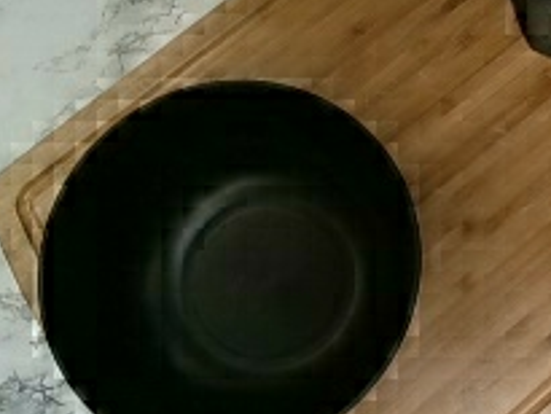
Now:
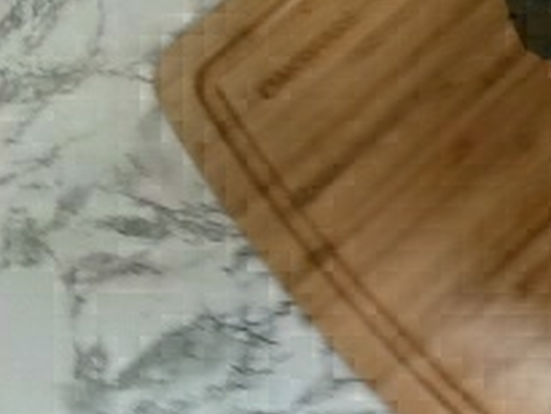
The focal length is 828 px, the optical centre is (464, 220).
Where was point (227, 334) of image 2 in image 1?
[28, 394]
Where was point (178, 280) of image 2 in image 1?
out of view
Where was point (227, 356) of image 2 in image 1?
[26, 411]
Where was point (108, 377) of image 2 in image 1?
out of view
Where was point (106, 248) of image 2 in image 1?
out of view
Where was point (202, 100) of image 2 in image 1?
[19, 214]
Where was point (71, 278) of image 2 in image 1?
out of view
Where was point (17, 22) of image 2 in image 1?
out of view
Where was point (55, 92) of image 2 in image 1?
out of view
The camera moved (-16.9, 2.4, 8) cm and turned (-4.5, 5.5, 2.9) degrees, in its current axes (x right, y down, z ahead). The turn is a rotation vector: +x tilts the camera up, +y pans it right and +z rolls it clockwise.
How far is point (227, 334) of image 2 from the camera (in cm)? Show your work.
Match in image 1: (28, 394)
Lens distortion: small
Corrected for the turn = (28, 394) rotated by (4.5, -5.5, -2.9) degrees = (-63, 360)
Disparity in x = -63 - 227 = -290 px
Pixels from centre = -63 - 464 = -527 px
Depth = (focal length * move right - pixels from centre * move ahead) / disparity = (828 * (-16.9) - (-527) * 8) / (-290) = (-13993.2 - (-4216)) / (-290) = -9777.2 / (-290) = 33.7 cm
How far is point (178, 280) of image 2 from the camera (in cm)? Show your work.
Match in image 1: out of view, so can't triangulate
Depth by eye ~ 34.1 cm
